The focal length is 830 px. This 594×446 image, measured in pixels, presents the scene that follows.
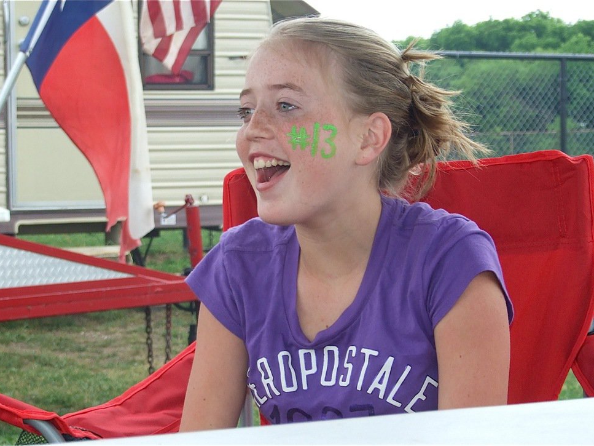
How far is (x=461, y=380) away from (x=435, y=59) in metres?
0.67

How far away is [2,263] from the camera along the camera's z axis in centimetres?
340

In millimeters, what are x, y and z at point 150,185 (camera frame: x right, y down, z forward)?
(-740, -189, 4164)

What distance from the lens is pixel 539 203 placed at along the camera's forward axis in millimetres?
1977

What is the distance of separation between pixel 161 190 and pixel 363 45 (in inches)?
232

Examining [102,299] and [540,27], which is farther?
[540,27]

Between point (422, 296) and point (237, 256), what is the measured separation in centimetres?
38

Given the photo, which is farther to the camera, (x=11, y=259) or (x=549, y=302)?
(x=11, y=259)

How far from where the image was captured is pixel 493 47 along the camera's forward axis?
62.4 feet

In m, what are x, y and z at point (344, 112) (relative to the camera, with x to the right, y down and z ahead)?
(0.09, -0.20, 1.54)

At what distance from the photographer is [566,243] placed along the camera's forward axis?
75.8 inches

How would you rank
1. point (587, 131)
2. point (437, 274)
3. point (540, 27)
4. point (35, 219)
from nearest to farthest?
point (437, 274)
point (35, 219)
point (587, 131)
point (540, 27)

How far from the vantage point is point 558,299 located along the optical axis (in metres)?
1.89

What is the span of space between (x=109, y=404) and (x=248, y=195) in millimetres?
607

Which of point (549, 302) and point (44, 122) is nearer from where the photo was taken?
point (549, 302)

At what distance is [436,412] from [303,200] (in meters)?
0.79

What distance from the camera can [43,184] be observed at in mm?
6826

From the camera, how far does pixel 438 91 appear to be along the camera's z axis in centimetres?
165

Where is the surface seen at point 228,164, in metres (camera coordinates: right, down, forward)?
(-0.62, -0.53, 7.50)

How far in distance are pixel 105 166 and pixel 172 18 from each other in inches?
76.8

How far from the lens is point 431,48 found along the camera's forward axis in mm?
1980

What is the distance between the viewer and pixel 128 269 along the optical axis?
3.76 meters

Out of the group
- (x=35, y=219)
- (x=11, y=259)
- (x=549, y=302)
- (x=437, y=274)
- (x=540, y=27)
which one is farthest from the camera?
(x=540, y=27)
